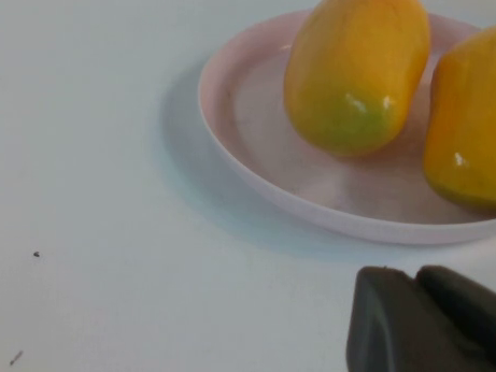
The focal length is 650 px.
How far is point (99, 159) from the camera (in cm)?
33.5
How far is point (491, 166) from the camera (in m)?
0.262
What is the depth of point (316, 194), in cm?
30.9
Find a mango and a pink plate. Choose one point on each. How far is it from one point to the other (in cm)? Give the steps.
Mango: pixel (360, 45), depth: about 28.9 cm
Pink plate: pixel (376, 197), depth: about 30.6 cm
Difference in the image plane: about 6.8 cm
Depth difference = 30.6 - 28.9 = 1.7 cm
Total distance = sqrt(difference in the image plane^2 + depth difference^2) = sqrt(6.8^2 + 1.7^2) = 7.0 cm
